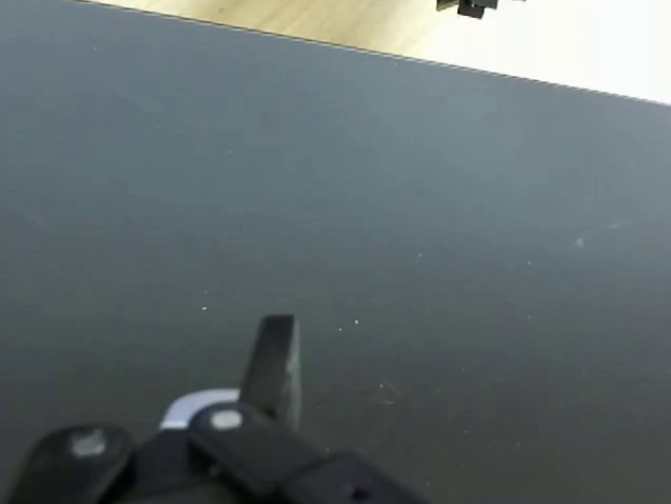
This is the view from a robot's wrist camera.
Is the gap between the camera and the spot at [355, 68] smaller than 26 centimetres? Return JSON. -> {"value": false}
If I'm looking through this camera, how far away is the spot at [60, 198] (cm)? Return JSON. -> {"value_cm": 58.0}
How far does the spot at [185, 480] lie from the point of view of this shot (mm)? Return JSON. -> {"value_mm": 112}
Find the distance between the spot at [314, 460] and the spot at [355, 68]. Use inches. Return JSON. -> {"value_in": 19.9}
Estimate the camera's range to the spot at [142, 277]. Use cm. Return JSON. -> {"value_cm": 60.0}
